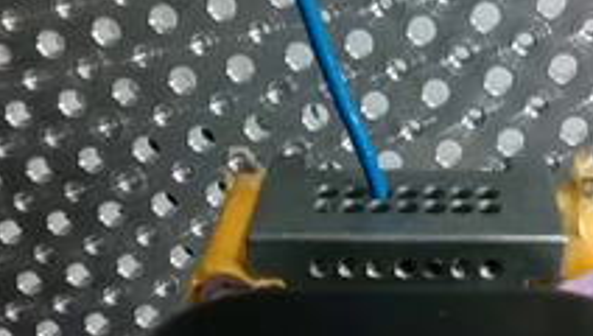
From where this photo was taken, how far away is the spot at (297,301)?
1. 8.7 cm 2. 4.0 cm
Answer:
1.
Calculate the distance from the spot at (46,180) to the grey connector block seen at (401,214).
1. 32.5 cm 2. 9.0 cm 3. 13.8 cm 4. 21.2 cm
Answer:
4.
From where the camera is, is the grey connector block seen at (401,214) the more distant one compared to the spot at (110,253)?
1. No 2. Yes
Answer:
1.
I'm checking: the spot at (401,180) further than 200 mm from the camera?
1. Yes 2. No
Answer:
2.
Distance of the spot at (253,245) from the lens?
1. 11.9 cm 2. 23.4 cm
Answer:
1.
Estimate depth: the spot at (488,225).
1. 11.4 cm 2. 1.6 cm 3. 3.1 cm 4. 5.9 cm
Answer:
1.
